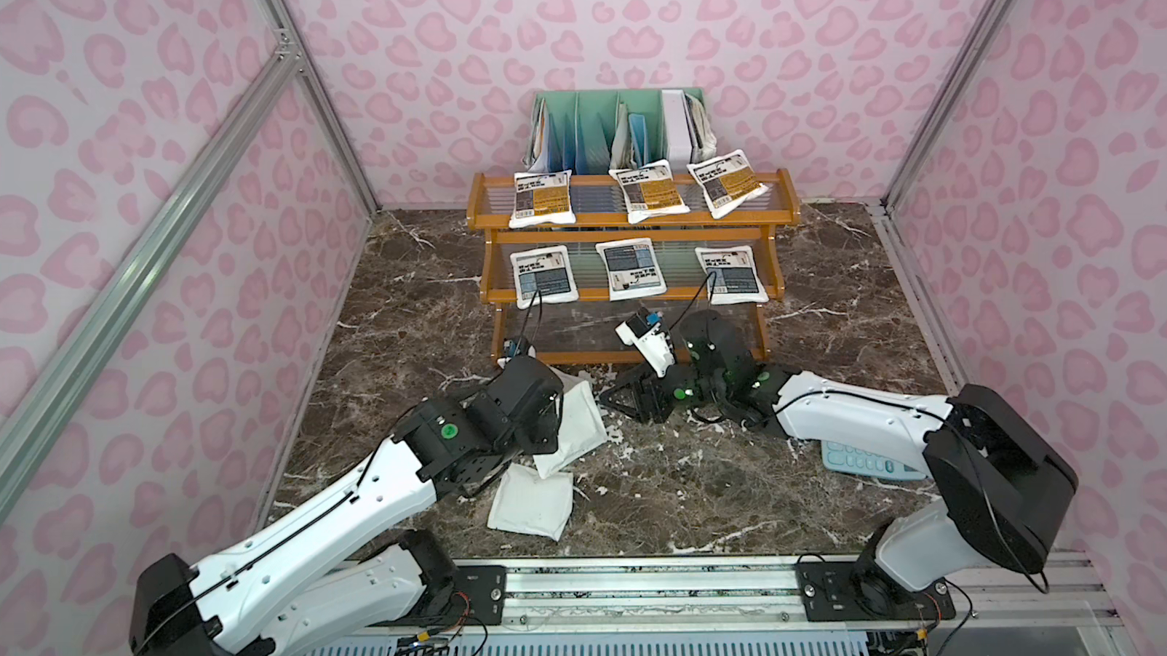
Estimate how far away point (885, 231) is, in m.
1.214
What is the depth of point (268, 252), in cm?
92.1
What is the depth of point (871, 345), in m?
1.004
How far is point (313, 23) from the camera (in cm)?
94.7
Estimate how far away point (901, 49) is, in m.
0.995
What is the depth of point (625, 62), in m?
1.019
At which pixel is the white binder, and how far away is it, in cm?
(674, 107), 103.8 cm
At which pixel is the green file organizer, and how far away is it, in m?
(590, 130), 1.106 m
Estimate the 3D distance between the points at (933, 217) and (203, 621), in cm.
127.6
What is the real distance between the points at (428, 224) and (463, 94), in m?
0.312
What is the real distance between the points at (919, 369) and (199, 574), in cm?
103.5
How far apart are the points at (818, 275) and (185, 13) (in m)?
1.139
